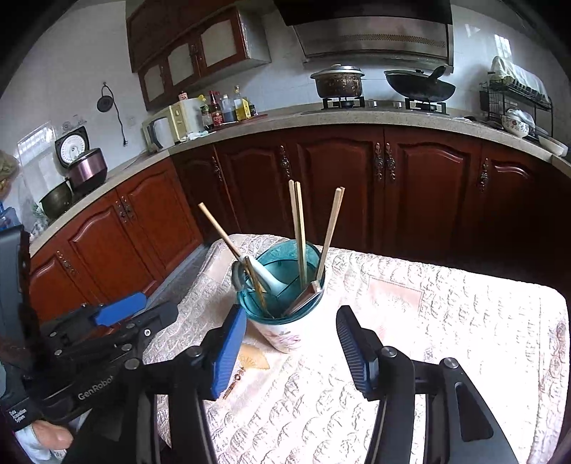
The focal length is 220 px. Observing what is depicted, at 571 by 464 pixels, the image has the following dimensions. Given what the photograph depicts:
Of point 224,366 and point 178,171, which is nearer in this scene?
point 224,366

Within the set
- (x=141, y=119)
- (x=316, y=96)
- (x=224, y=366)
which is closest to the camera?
(x=224, y=366)

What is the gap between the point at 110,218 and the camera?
85.0 centimetres

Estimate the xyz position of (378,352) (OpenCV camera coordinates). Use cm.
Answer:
(3.8, 4.3, 8.1)

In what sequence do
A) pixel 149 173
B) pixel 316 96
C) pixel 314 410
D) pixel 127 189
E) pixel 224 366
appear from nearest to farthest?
pixel 224 366 → pixel 314 410 → pixel 127 189 → pixel 149 173 → pixel 316 96

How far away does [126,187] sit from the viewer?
2.966ft

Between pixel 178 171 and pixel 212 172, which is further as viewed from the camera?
pixel 178 171

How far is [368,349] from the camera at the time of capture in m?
0.084

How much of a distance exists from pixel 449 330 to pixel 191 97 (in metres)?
2.113

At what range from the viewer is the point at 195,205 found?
4.343 ft

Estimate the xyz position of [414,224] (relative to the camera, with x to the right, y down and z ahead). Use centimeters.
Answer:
(53.6, -11.7, 82.3)

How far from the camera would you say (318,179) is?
0.895 m

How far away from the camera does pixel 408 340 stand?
0.291 meters

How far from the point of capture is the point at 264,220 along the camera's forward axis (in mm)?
1176

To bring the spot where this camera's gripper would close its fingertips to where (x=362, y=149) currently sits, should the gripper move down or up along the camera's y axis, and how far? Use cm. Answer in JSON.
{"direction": "up", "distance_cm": 42.4}

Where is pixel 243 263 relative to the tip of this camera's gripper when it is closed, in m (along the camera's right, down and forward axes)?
(-0.061, -0.021, 0.157)

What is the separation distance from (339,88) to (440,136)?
1.547ft

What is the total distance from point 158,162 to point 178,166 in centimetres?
13.7

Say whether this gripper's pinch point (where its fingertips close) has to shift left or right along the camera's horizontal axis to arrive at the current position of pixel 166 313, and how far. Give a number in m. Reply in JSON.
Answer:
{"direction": "left", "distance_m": 0.097}

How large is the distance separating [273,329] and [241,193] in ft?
3.196

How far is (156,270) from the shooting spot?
118.9cm

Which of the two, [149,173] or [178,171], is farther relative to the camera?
[178,171]

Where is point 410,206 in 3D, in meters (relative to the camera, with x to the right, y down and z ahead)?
(0.499, -0.184, 0.788)

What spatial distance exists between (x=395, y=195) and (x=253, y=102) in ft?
3.829

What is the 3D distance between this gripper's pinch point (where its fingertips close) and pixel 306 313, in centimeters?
12.7

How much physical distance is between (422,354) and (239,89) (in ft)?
5.684

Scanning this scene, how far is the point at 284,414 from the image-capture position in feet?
0.794
